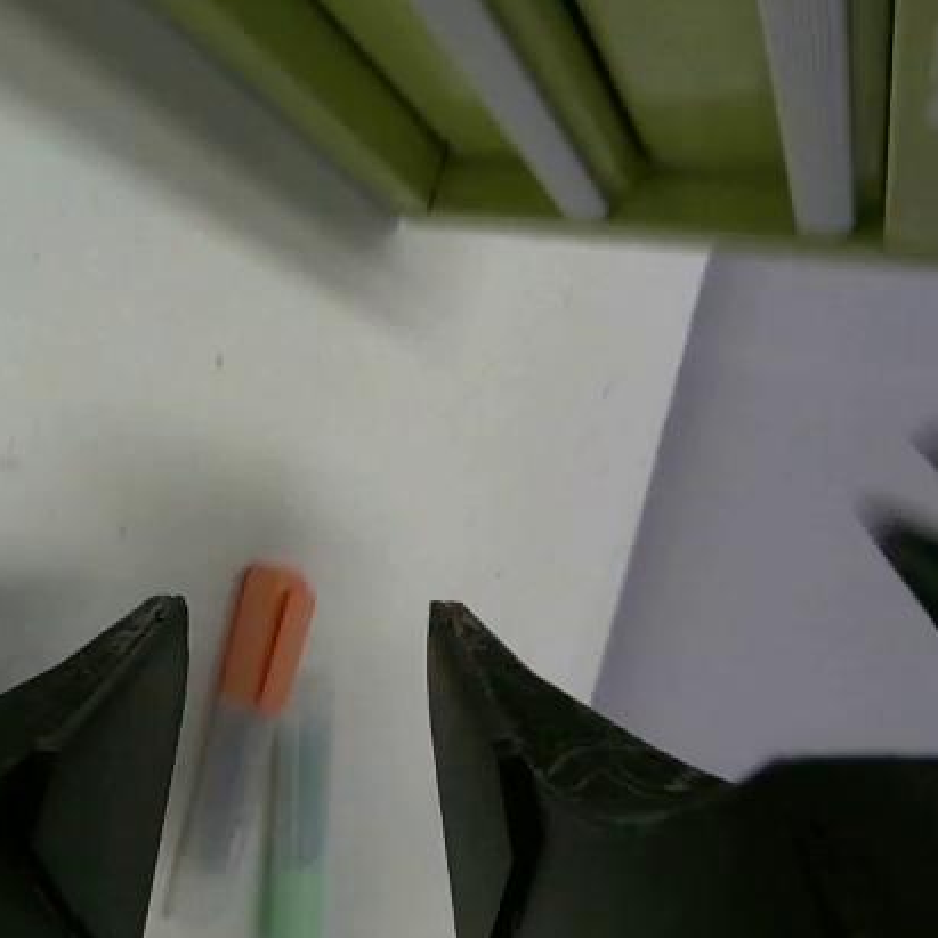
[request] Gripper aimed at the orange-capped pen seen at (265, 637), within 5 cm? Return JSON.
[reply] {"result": false}
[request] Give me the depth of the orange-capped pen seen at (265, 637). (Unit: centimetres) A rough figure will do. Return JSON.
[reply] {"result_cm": 28}
